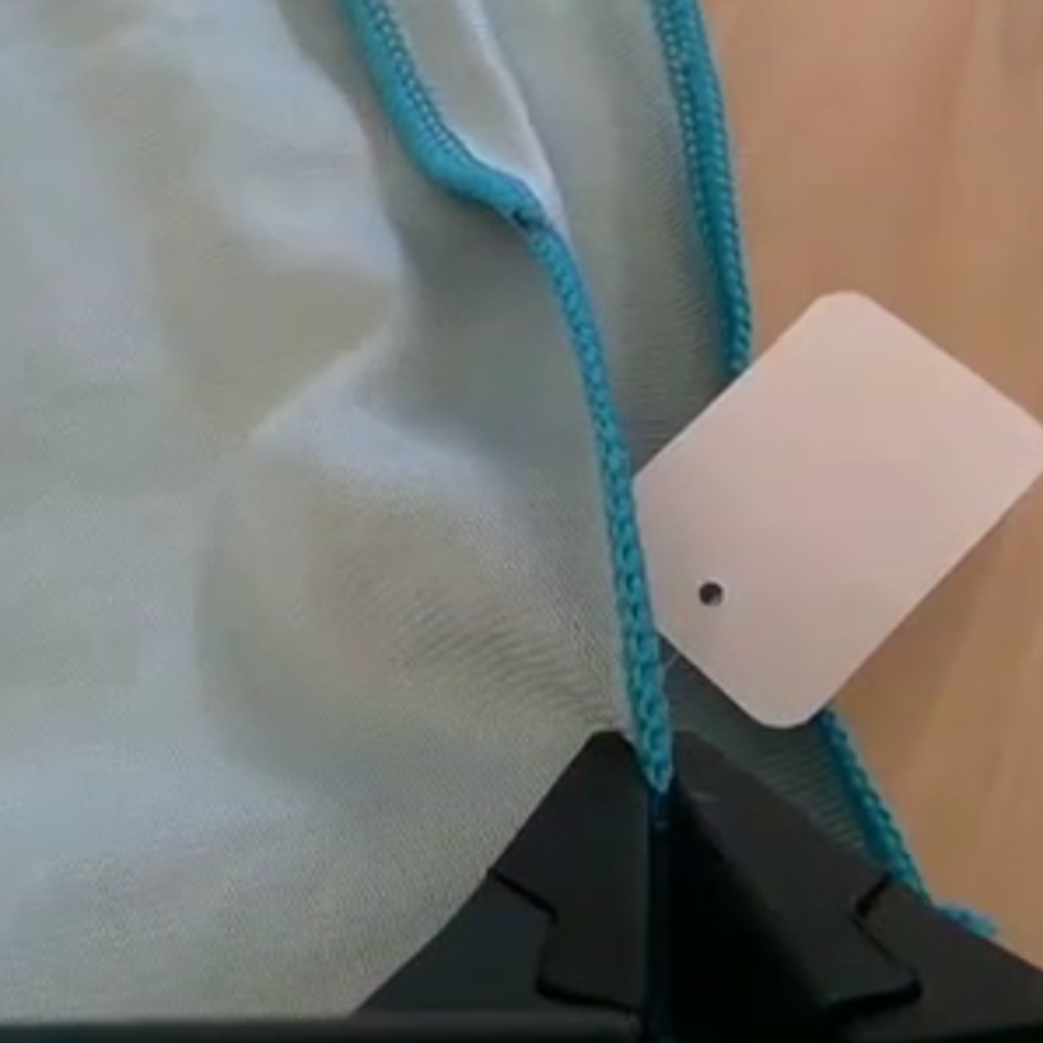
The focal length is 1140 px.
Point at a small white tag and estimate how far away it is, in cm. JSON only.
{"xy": [827, 488], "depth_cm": 14.7}
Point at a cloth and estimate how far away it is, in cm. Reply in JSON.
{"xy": [19, 673], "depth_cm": 15.0}
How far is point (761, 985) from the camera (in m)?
0.065
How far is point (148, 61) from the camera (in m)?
0.166
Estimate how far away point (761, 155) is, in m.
0.168
